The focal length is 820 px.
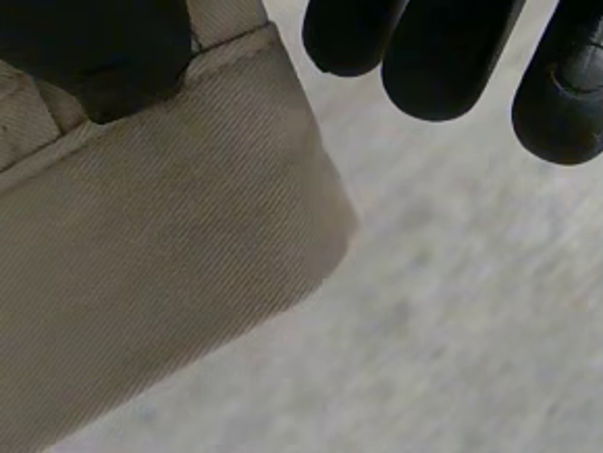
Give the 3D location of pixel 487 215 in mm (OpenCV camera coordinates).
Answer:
(160, -11, 706)

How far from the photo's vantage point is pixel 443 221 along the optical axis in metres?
0.714

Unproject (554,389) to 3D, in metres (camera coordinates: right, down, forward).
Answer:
(0.205, 0.131, 0.676)

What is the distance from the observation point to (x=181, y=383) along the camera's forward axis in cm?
74.3

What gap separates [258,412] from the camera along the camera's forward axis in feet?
2.376

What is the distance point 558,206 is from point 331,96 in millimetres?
224

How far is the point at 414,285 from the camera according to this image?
0.711m

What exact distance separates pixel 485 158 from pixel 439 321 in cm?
14.5

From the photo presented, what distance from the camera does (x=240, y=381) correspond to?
73.1 centimetres

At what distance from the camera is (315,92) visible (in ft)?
2.496

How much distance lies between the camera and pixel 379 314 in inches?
28.12

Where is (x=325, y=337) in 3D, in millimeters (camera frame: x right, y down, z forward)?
(21, 95, 721)

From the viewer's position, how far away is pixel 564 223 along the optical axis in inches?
27.23

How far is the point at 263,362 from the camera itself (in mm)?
730
